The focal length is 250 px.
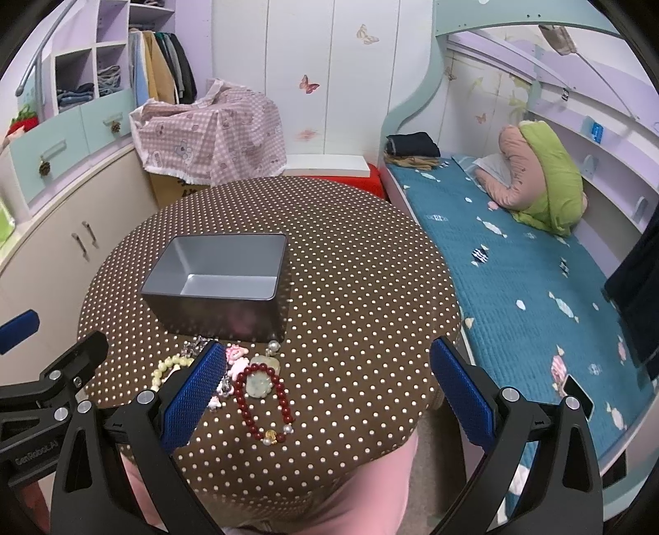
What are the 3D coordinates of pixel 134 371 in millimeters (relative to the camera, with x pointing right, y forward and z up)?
(-212, 208, -108)

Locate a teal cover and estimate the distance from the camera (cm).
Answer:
(515, 280), 72.9 cm

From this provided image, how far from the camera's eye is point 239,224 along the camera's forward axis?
1.326 ft

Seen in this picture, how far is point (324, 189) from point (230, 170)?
629 millimetres

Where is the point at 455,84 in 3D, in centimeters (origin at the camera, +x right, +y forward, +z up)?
(88.0, 119.4, 127.6)

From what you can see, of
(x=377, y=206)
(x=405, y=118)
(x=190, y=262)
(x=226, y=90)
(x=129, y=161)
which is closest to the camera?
(x=190, y=262)

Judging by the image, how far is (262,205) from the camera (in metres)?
0.45

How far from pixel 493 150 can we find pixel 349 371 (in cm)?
206.7

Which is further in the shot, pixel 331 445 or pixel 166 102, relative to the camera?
pixel 166 102

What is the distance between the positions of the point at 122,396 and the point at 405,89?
1881mm

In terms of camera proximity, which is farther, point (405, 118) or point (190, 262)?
point (405, 118)

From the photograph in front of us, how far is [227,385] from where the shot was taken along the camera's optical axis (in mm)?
206

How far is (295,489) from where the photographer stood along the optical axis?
0.15m

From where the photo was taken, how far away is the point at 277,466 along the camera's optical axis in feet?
0.53

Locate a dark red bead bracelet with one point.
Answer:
(264, 401)

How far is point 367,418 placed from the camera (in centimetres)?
19.5

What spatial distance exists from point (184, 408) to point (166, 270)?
0.771ft

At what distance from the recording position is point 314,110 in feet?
4.67

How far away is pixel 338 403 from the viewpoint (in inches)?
8.12
